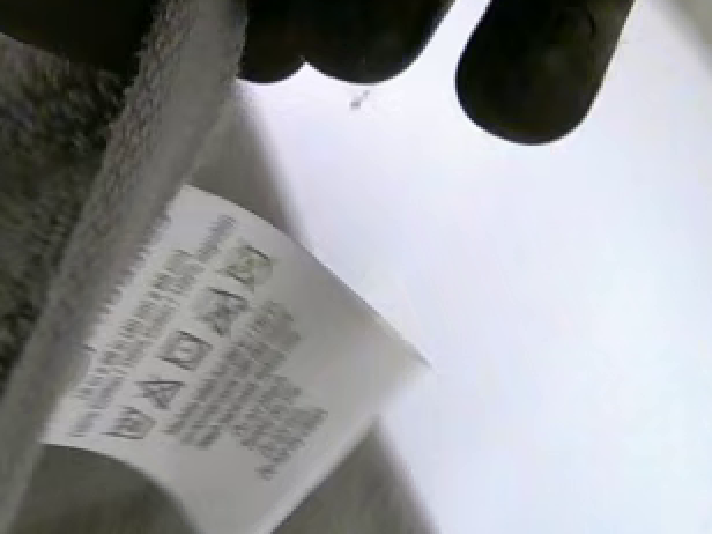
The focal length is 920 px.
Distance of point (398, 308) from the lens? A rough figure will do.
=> 402 mm
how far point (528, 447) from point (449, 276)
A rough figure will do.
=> 81 mm
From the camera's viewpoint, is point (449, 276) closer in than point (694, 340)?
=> Yes
